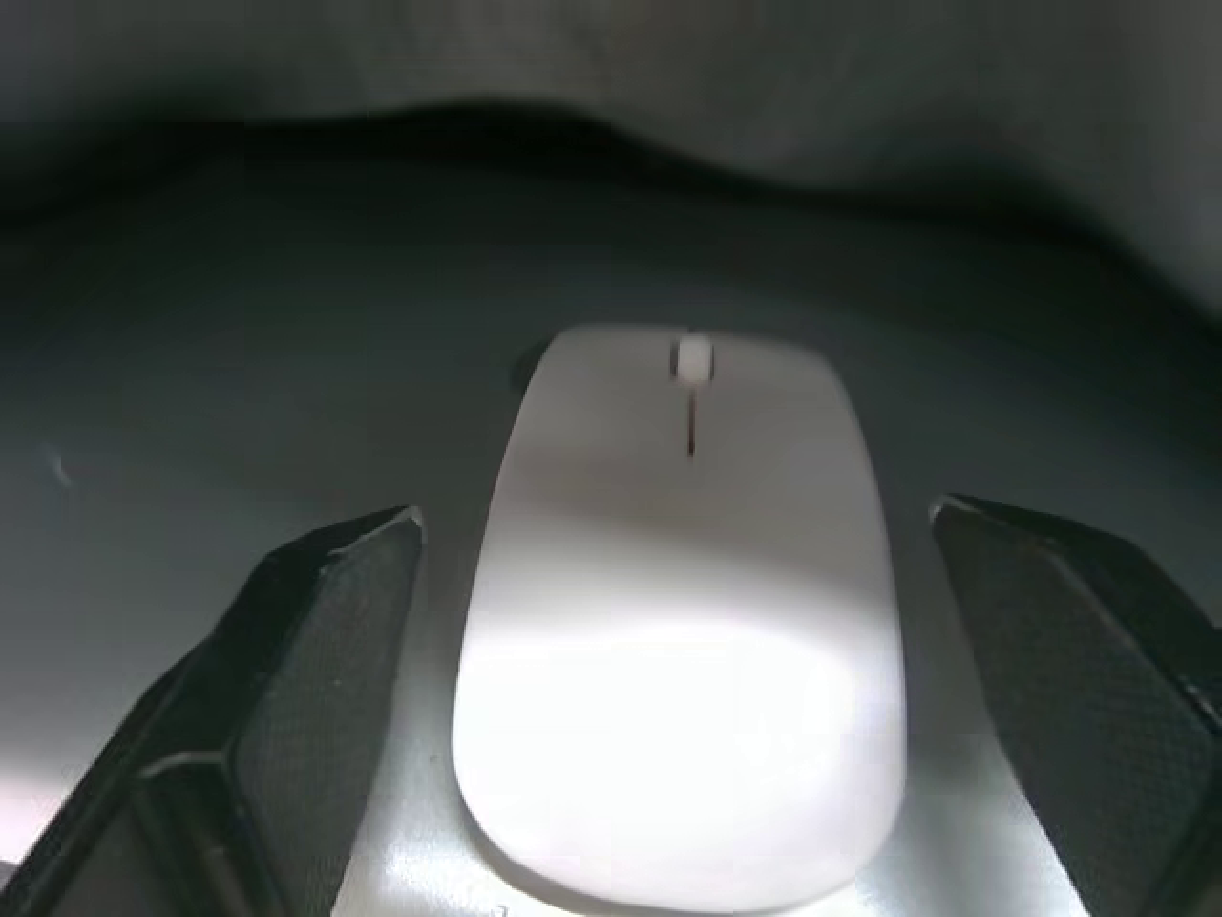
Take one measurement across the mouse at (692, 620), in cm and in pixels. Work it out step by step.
Physical span ≈ 5.3 cm
Endpoints: (469, 600), (899, 639)
Apparent span = √((899 - 469)² + (639 - 600)²) = 432 px
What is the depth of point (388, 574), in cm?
9.1
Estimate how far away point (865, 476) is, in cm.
11.3
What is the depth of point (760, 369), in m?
0.131
